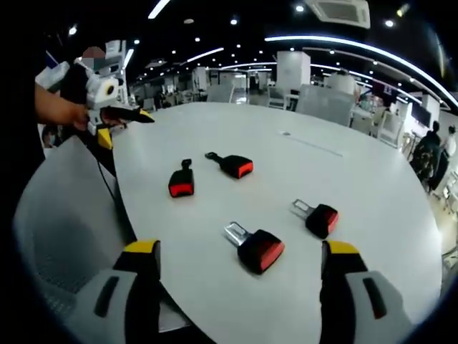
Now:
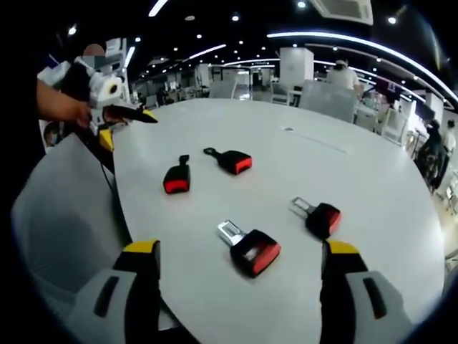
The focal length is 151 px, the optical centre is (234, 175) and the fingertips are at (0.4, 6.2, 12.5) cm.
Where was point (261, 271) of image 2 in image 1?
[266, 268]
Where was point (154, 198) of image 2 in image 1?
[159, 202]
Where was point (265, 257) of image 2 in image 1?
[270, 255]
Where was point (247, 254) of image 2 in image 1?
[253, 253]
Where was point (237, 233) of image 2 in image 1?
[243, 234]
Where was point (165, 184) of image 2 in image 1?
[170, 188]
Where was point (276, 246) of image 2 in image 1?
[280, 244]
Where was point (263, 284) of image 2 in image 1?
[267, 282]
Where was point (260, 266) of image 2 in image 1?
[266, 263]
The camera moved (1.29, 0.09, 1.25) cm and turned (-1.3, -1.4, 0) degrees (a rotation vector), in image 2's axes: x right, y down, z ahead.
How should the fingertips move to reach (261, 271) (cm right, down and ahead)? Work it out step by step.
Same point in image 1: (266, 268)
Lens distortion: too large to triangulate
Estimated depth ≈ 15.0 cm
Right of the camera ≈ 3.2 cm
Down from the camera ≈ 11.3 cm
Offset = (right, down, depth) − fingertips = (3.2, 11.3, 15.0) − (0.4, 6.2, 12.5) = (2.8, 5.1, 2.5) cm
Between the fingers? no
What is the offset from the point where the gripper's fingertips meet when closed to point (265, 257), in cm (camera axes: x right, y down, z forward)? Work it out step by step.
Same point in image 1: (270, 255)
Lens distortion: too large to triangulate
Estimated depth ≈ 14.9 cm
Right of the camera ≈ 3.5 cm
Down from the camera ≈ 9.2 cm
Offset = (right, down, depth) − fingertips = (3.5, 9.2, 14.9) − (0.4, 6.2, 12.5) = (3.1, 3.0, 2.4) cm
Between the fingers? no
